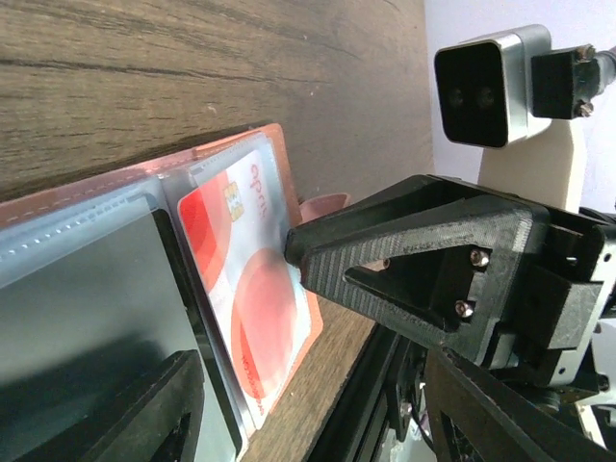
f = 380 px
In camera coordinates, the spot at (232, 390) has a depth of 4.6 in.
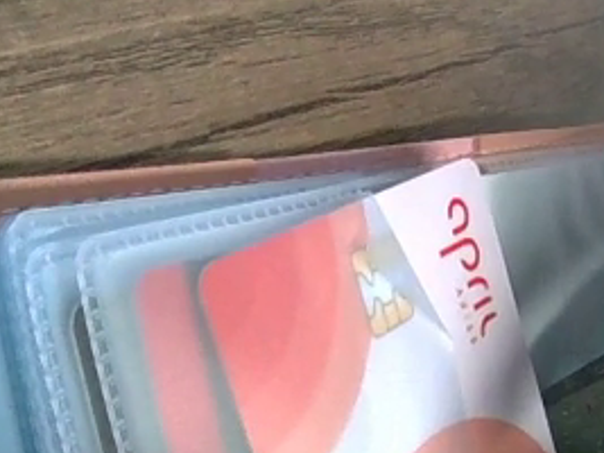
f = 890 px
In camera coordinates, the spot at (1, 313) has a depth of 3.1 in.
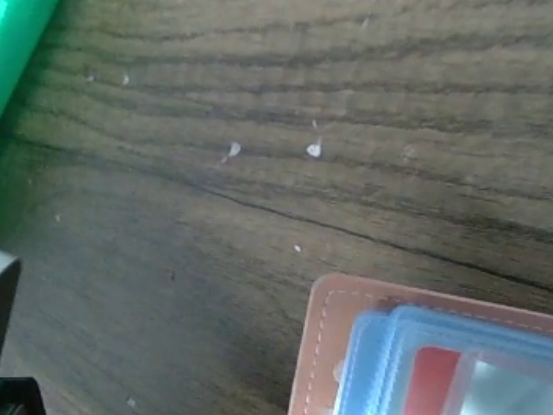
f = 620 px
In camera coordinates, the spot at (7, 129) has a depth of 12.2 in.
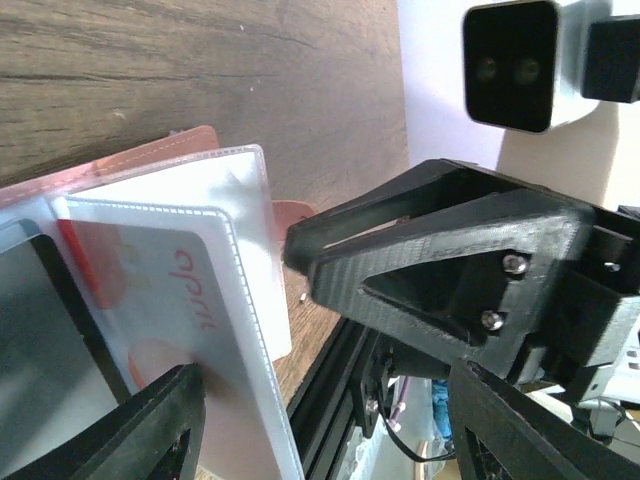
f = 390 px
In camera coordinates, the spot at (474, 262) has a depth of 5.2 in.
